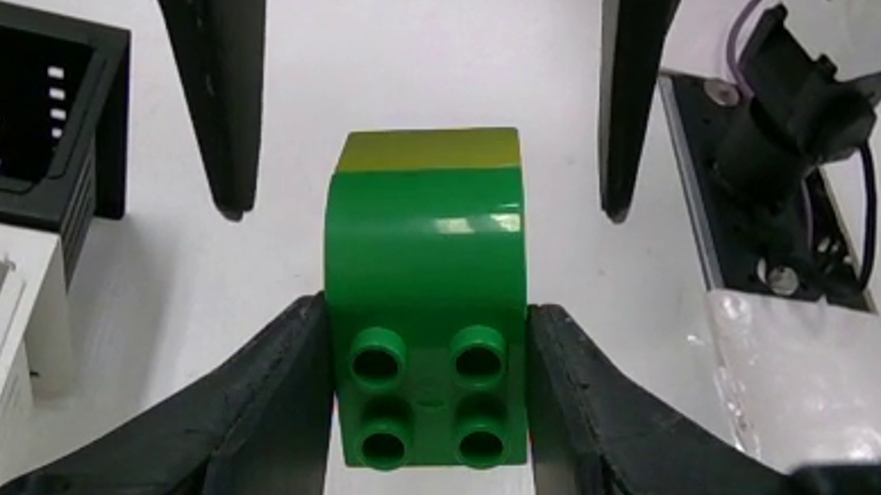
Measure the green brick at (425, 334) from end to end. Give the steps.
True span ~ 4.9 cm
Edges: (425, 169), (425, 464)
Apparent span = 464 - 169 = 295 px
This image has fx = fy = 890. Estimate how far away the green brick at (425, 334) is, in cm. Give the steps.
Depth = focal length * true span / apparent span = 890 * 4.9 / 295 = 14.8 cm
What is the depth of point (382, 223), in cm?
13.9
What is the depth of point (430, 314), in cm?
13.8
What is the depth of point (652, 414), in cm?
9.4
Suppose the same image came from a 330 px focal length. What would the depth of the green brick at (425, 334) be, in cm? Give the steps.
Depth = focal length * true span / apparent span = 330 * 4.9 / 295 = 5.5 cm
